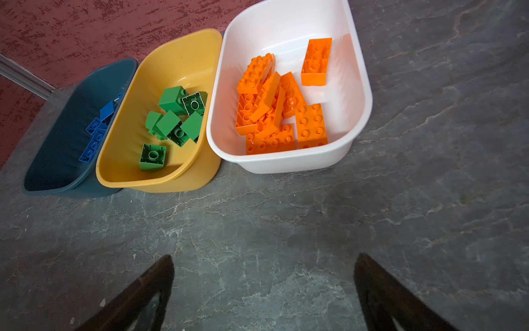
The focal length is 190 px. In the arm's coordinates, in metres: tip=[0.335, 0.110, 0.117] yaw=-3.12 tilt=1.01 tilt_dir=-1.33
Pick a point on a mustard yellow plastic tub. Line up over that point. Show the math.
Mustard yellow plastic tub: at (182, 62)
Where the gripper would land: (296, 267)
Gap right in the image ≈ -0.169 m
Gap up in the image ≈ 0.315 m
Image right, in the arm's axes = (cos(yaw), sin(yaw)) = (cos(-3.12), sin(-3.12)) = (-1.000, -0.022)
Image up, in the arm's axes = (-sin(yaw), cos(yaw)) = (0.022, -1.000)
Move = gap right * image right + gap up * image up = -0.169 * (-1.000, -0.022) + 0.315 * (0.022, -1.000) = (0.176, -0.311) m
New position = tip + move = (0.335, 0.110) + (0.176, -0.311) = (0.511, -0.201) m
Distance to move = sqrt(0.176^2 + (-0.311)^2) = 0.357 m
Lined up before the move (within 0.02 m)? 0.357 >= 0.02, so no
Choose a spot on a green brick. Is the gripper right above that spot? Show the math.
Green brick: at (153, 153)
Where the gripper would land: (296, 267)
Gap right in the image ≈ -0.199 m
Gap up in the image ≈ 0.147 m
Image right, in the arm's axes = (cos(yaw), sin(yaw)) = (cos(-3.12), sin(-3.12)) = (-1.000, -0.022)
Image up, in the arm's axes = (-sin(yaw), cos(yaw)) = (0.022, -1.000)
Move = gap right * image right + gap up * image up = -0.199 * (-1.000, -0.022) + 0.147 * (0.022, -1.000) = (0.202, -0.143) m
New position = tip + move = (0.335, 0.110) + (0.202, -0.143) = (0.537, -0.033) m
Distance to move = sqrt(0.202^2 + (-0.143)^2) = 0.247 m
Lined up (within 0.02 m)? 0.247 >= 0.02, so no
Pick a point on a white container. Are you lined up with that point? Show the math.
White container: at (276, 26)
Where the gripper would land: (296, 267)
Gap right in the image ≈ 0.010 m, ignoring height (the point only appears left of the landing spot because of the viewpoint)
Gap up in the image ≈ 0.314 m
Image right, in the arm's axes = (cos(yaw), sin(yaw)) = (cos(-3.12), sin(-3.12)) = (-1.000, -0.022)
Image up, in the arm's axes = (-sin(yaw), cos(yaw)) = (0.022, -1.000)
Move = gap right * image right + gap up * image up = 0.010 * (-1.000, -0.022) + 0.314 * (0.022, -1.000) = (-0.003, -0.314) m
New position = tip + move = (0.335, 0.110) + (-0.003, -0.314) = (0.332, -0.204) m
Distance to move = sqrt((-0.003)^2 + (-0.314)^2) = 0.314 m
Lined up (within 0.02 m)? 0.314 >= 0.02, so no
